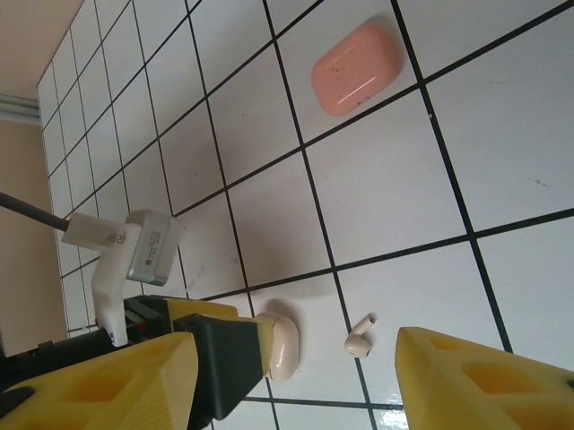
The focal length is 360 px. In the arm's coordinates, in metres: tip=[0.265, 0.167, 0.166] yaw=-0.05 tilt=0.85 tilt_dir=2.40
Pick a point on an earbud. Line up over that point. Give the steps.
Earbud: at (360, 341)
Spot straight below the gripper: (466, 280)
Offset right in the image ≈ -0.071 m
Offset up in the image ≈ -0.048 m
Image right, in the arm's axes = (cos(yaw), sin(yaw)) = (cos(-0.05), sin(-0.05)) = (0.999, -0.050)
Image up, in the arm's axes = (-sin(yaw), cos(yaw)) = (0.050, 0.999)
Move = offset right · image right + offset up · image up = -0.071 · (0.999, -0.050) + (-0.048) · (0.050, 0.999) = (-0.073, -0.044) m
Goal = tip + move = (0.265, 0.167) + (-0.073, -0.044) = (0.192, 0.123) m
Length of the move = √((-0.073)² + (-0.044)²) = 0.085 m
Lined up already (within 0.02 m)? 0.085 ≥ 0.02, so no
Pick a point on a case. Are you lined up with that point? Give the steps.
Case: at (282, 348)
Spot straight below the gripper: (466, 280)
Offset right in the image ≈ -0.133 m
Offset up in the image ≈ -0.061 m
Image right, in the arm's axes = (cos(yaw), sin(yaw)) = (cos(-0.05), sin(-0.05)) = (0.999, -0.050)
Image up, in the arm's axes = (-sin(yaw), cos(yaw)) = (0.050, 0.999)
Move = offset right · image right + offset up · image up = -0.133 · (0.999, -0.050) + (-0.061) · (0.050, 0.999) = (-0.136, -0.054) m
Goal = tip + move = (0.265, 0.167) + (-0.136, -0.054) = (0.129, 0.113) m
Length of the move = √((-0.136)² + (-0.054)²) = 0.146 m
Lined up (within 0.02 m)? 0.146 ≥ 0.02, so no
